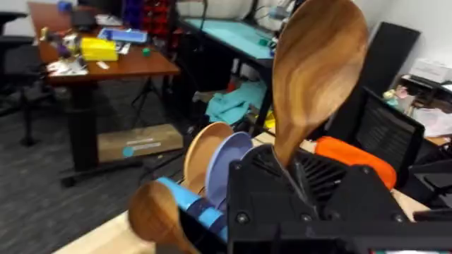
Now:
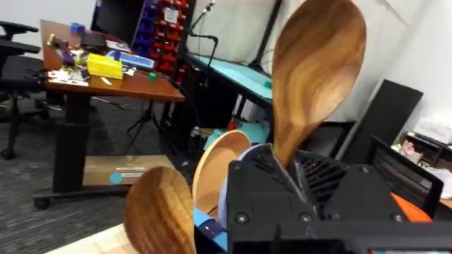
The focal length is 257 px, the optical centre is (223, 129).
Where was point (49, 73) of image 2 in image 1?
[49, 67]
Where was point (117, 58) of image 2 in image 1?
[109, 37]
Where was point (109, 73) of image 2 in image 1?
[104, 57]
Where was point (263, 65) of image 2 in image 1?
[258, 20]
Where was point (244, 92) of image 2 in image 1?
[239, 55]
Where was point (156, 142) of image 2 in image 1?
[160, 112]
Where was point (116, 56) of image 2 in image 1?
[108, 35]
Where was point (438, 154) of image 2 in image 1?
[432, 94]
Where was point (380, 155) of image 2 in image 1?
[371, 105]
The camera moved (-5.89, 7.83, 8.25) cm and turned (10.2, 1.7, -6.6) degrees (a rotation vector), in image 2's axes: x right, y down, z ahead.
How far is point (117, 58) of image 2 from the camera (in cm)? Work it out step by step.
In image 1: (109, 37)
Lens distortion: small
With the camera's turn undone = (109, 37) rotated by (-10.2, -1.7, 6.6) degrees = (114, 73)
Disparity in y = 73 - 58 = 15 px
Pixels from centre = 73 - 129 = -56 px
Depth = (focal length * move down - pixels from centre * move ahead) / disparity = (257 * 7.83 - (-56) * 8.25) / 15 = (2012.31 - (-462)) / 15 = 2474.31 / 15 = 165.0 cm
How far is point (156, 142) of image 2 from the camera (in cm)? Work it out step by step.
In image 1: (160, 112)
Lens distortion: small
With the camera's turn undone = (160, 112) rotated by (-10.2, -1.7, 6.6) degrees = (151, 150)
Disparity in y = 150 - 142 = 8 px, too small to triangulate
Depth ≈ 251.7 cm
